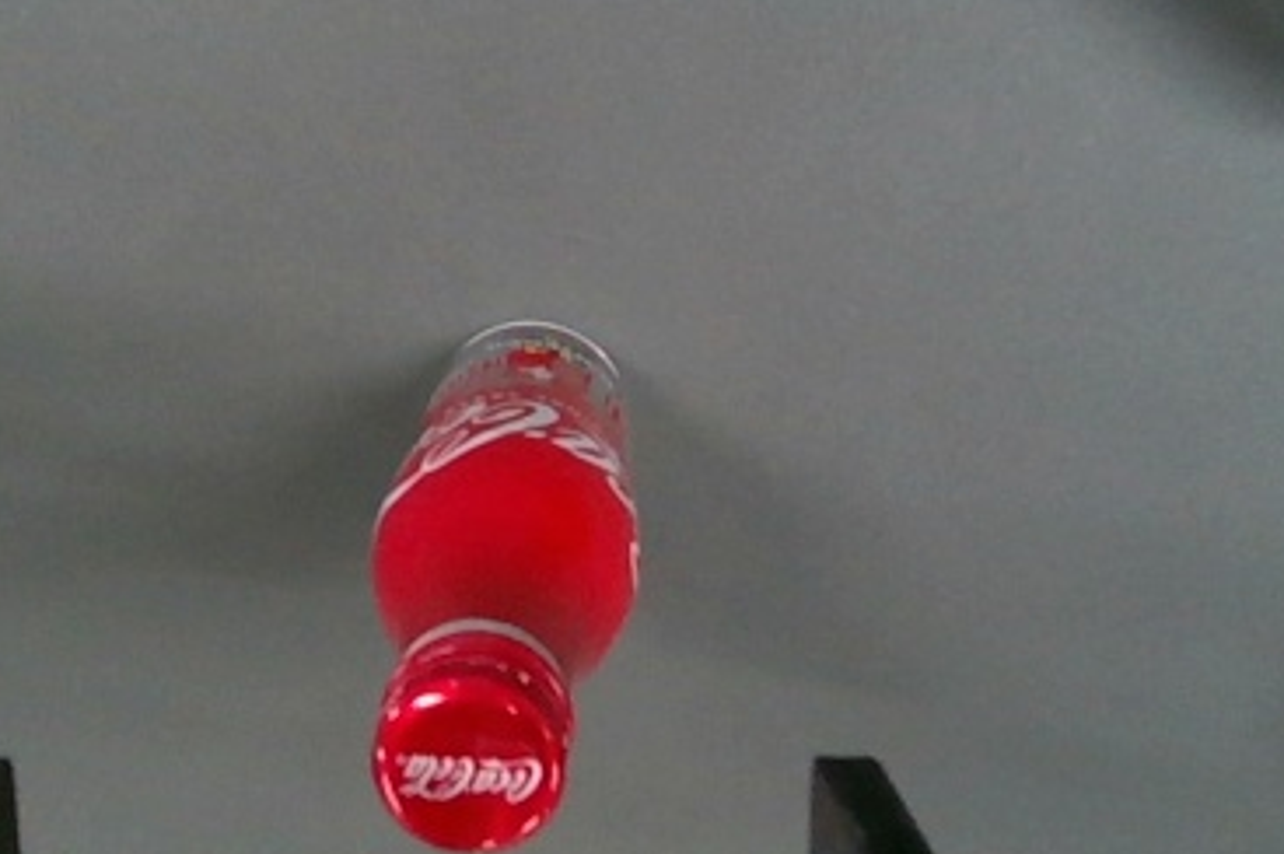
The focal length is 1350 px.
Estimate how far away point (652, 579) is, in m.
0.380
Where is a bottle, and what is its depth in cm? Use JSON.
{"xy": [505, 561], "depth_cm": 23.2}
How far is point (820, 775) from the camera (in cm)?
13.2
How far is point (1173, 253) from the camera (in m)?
0.355
